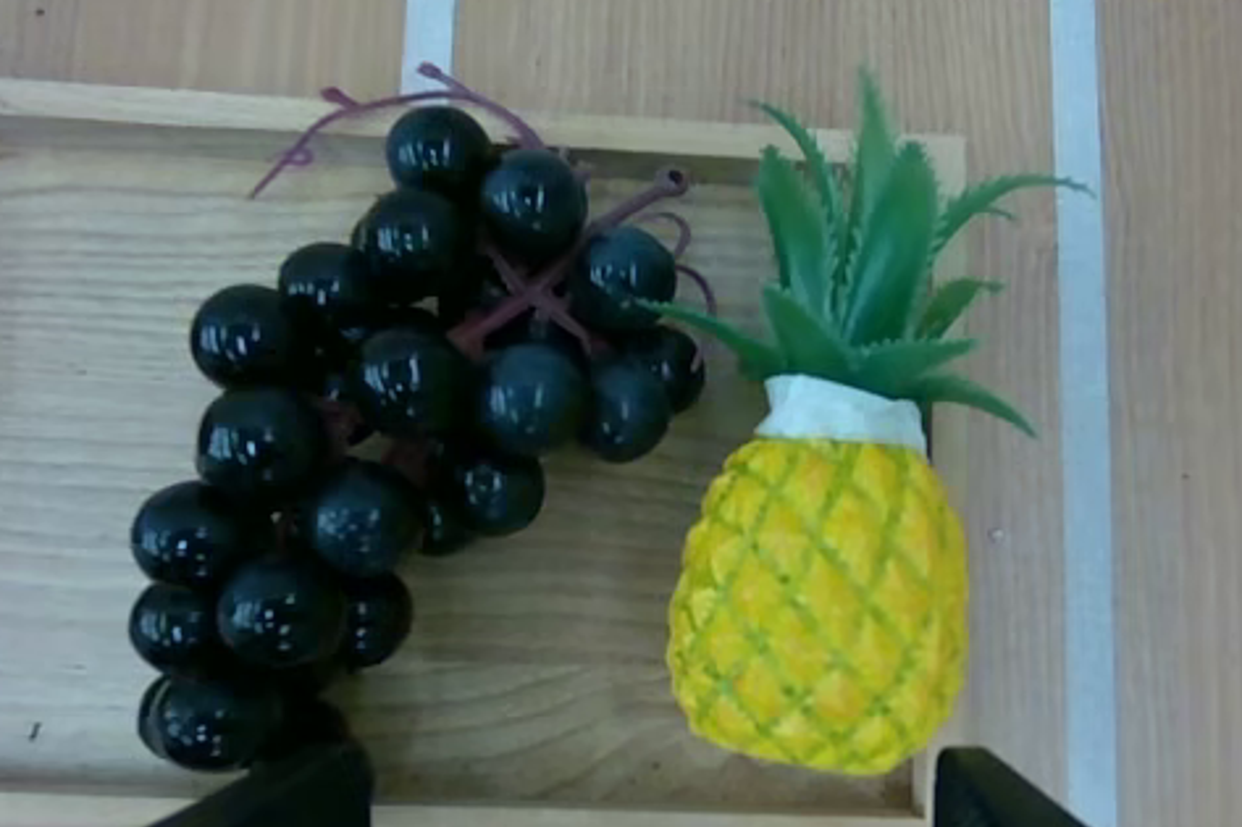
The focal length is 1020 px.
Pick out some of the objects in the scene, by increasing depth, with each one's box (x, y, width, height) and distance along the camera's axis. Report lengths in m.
- yellow toy pineapple: [662, 74, 401, 700], 0.174 m
- black grape bunch: [129, 66, 583, 706], 0.181 m

